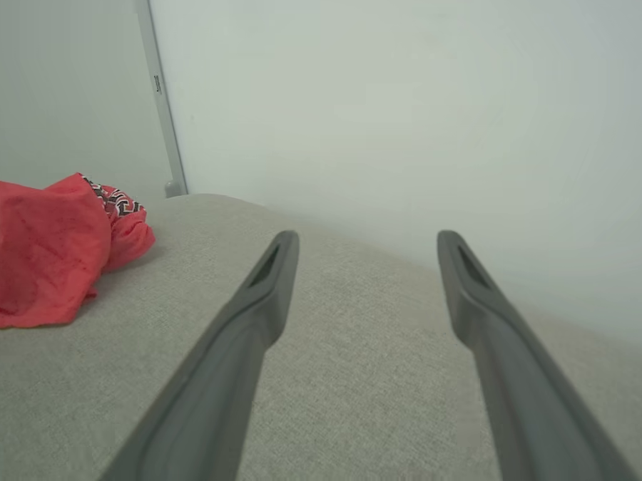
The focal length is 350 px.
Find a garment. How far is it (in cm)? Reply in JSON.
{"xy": [38, 252], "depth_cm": 31.2}
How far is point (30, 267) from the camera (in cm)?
30.9
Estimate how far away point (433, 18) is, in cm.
45.7
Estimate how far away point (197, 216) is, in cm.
51.1
